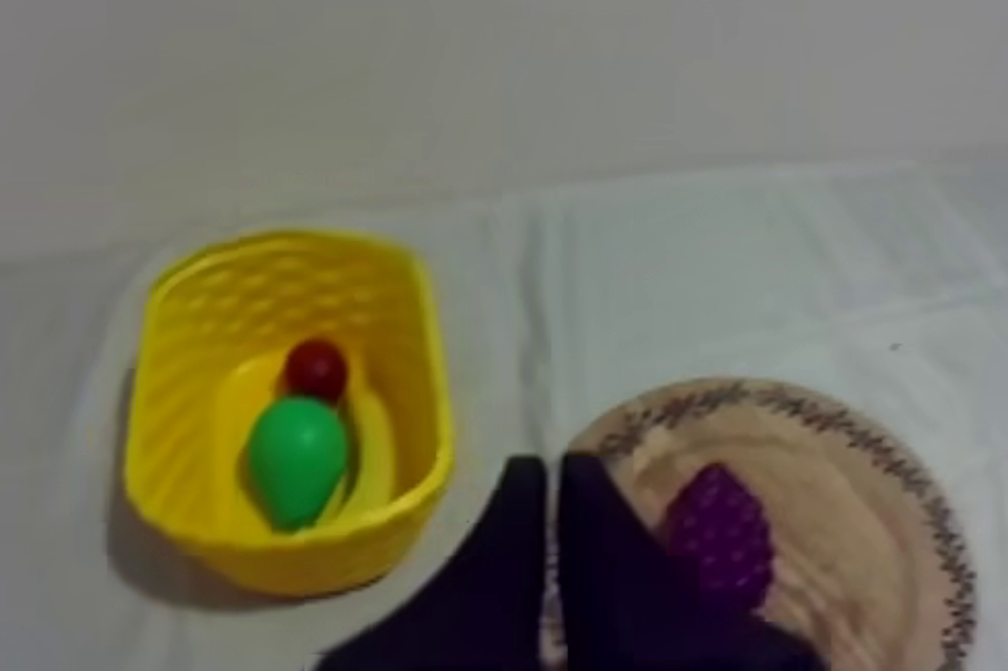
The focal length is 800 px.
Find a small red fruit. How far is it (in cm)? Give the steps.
Position in the image: (315, 365)
Opposite edges: (287, 361), (347, 377)
Apparent size = sqrt((347 - 287)**2 + (377 - 361)**2) = 62 px
Actual size ~ 4.5 cm
Distance = focal length * actual size / apparent size = 800 * 4.5 / 62 = 58.1 cm
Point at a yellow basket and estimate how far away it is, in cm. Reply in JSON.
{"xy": [268, 291], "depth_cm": 56.1}
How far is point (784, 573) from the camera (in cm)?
49.9
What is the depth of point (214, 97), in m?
0.625
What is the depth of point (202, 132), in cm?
64.4
